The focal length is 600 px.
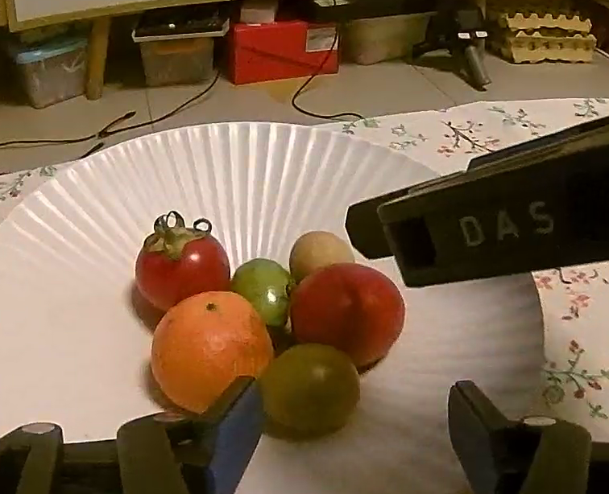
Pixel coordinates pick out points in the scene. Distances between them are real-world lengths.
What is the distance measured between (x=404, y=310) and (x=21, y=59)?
3.468ft

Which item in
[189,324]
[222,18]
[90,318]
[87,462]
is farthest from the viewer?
[222,18]

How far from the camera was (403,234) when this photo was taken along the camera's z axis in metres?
0.129

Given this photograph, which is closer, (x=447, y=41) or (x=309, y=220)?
(x=309, y=220)

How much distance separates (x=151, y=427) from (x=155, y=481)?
1.9 cm

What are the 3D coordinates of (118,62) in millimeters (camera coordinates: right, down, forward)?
(-386, -376, 1150)

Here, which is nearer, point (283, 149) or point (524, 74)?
point (283, 149)

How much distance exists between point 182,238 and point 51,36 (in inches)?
39.66

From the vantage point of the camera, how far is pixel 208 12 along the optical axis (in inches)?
43.21

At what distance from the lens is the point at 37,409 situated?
171 millimetres

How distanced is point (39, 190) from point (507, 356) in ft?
0.649

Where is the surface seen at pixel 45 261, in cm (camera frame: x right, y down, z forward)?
(-10.3, 0.6, 22.4)

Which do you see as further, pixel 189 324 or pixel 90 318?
pixel 90 318

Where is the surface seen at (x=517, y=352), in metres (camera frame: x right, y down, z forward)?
(0.071, 0.036, 0.191)

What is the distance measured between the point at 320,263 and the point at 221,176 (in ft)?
0.254

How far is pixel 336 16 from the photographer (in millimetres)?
1154

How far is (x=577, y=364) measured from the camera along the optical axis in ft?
0.757

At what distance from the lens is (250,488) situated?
0.164m

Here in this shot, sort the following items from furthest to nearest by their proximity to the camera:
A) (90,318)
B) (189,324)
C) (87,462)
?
(90,318)
(189,324)
(87,462)

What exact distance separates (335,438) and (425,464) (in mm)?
33

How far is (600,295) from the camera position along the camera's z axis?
26.1 centimetres

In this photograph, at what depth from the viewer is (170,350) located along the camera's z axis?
0.617 ft

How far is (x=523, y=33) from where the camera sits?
1.299 meters
